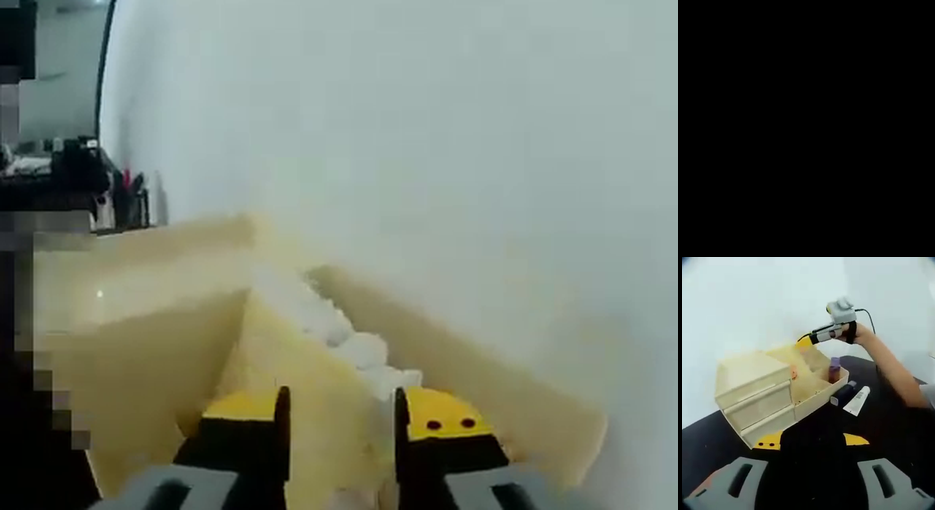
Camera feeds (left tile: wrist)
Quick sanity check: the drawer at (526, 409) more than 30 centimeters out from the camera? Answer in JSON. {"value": false}
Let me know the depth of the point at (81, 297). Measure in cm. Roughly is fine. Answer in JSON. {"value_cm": 17}
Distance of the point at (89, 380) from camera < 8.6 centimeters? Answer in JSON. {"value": false}
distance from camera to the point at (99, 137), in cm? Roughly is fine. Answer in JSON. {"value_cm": 189}
